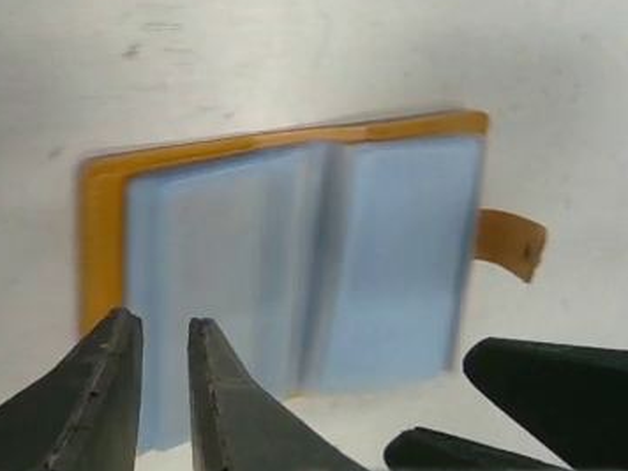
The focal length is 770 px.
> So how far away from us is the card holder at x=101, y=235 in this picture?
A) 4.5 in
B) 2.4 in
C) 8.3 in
C)
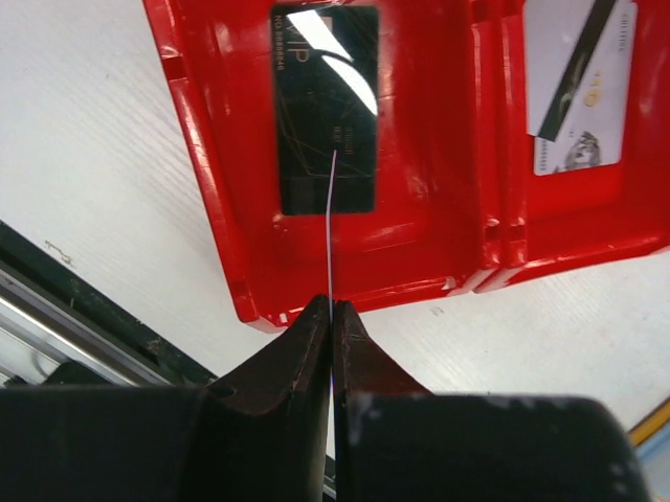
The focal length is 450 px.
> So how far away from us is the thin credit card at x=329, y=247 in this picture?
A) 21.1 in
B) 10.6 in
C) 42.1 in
B)
